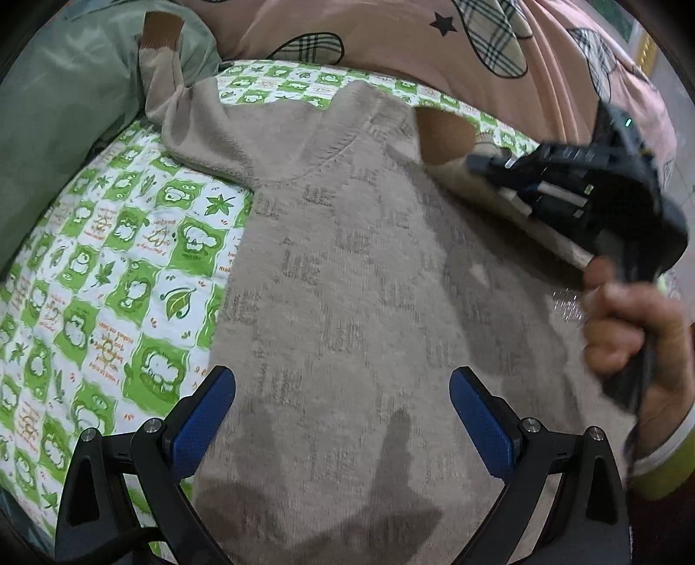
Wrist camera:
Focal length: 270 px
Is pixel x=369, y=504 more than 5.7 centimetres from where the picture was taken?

yes

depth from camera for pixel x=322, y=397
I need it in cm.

13.3 centimetres

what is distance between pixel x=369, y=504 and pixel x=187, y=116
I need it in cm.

37.2 centimetres

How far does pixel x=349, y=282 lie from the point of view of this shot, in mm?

173 millimetres

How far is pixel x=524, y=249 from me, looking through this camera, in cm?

23.7 centimetres

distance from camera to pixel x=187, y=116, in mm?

215 millimetres

